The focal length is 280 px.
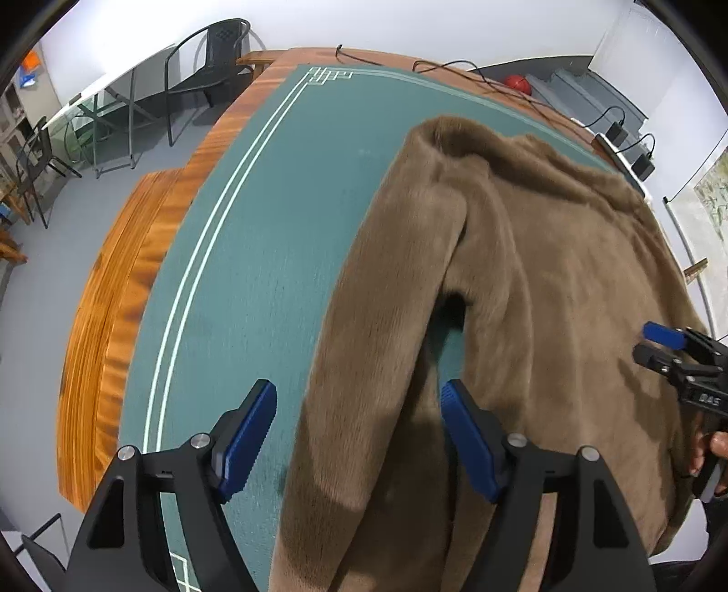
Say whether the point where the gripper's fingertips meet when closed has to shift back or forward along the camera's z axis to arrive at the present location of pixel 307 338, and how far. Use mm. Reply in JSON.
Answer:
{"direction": "forward", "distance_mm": 40}

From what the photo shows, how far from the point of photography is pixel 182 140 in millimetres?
1260

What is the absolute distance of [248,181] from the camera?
215 mm

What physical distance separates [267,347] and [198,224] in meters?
0.123

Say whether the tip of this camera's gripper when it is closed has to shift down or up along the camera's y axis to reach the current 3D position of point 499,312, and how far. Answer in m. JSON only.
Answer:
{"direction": "up", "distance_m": 0.033}

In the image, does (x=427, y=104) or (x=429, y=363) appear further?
(x=427, y=104)

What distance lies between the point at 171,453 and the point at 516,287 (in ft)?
0.626

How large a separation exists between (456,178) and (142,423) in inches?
11.35

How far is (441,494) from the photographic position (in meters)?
0.128

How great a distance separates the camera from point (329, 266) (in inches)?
7.52

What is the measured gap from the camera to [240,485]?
2.59 inches

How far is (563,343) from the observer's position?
0.555ft

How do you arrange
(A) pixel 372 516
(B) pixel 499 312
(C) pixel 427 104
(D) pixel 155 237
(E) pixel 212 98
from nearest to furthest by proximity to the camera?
(A) pixel 372 516 < (B) pixel 499 312 < (D) pixel 155 237 < (C) pixel 427 104 < (E) pixel 212 98

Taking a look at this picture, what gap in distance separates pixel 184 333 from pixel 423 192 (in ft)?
0.612

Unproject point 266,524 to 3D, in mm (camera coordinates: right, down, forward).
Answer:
(-54, 127, 122)

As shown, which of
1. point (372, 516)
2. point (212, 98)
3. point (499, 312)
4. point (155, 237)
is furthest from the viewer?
point (212, 98)

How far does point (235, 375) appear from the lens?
0.513 feet

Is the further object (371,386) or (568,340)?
(568,340)

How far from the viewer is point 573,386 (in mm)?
157

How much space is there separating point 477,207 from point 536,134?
34.7 cm

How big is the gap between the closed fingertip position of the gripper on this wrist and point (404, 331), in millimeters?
34

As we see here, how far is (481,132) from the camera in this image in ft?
0.653

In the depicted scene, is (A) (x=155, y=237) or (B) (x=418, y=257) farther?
(A) (x=155, y=237)

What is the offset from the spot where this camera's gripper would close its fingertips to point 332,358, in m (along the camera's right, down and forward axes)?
(-0.012, -0.010, 0.005)

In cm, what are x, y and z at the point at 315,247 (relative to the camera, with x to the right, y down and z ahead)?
(-3.1, -4.4, 19.5)

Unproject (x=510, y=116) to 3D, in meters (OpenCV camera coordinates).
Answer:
(0.257, -0.325, 0.336)

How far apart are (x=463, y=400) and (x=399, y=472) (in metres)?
0.069
